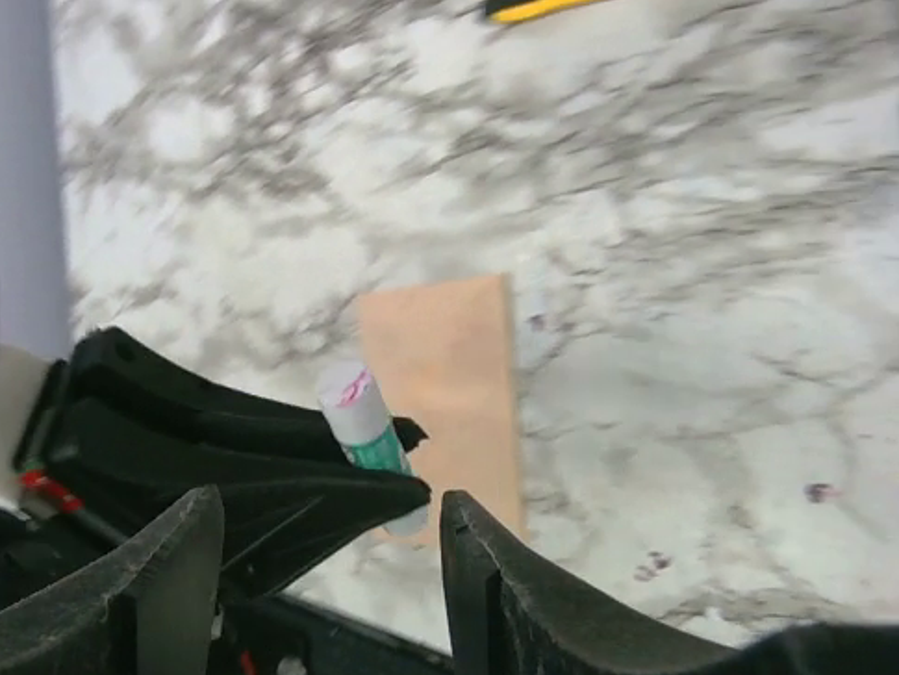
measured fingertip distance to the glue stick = 7.9 centimetres
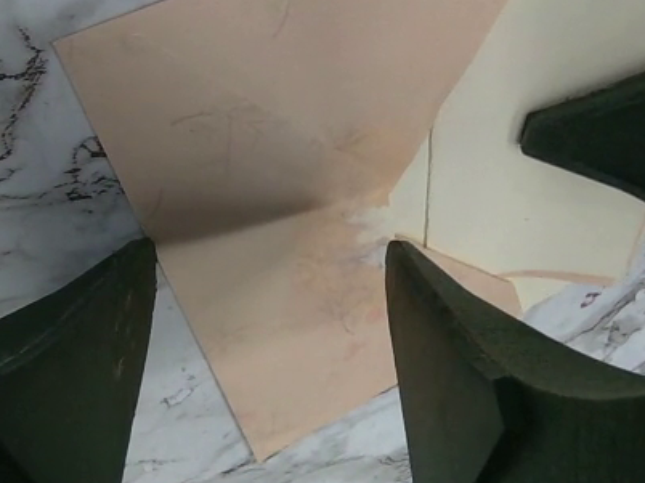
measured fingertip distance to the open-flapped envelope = 3.8 centimetres
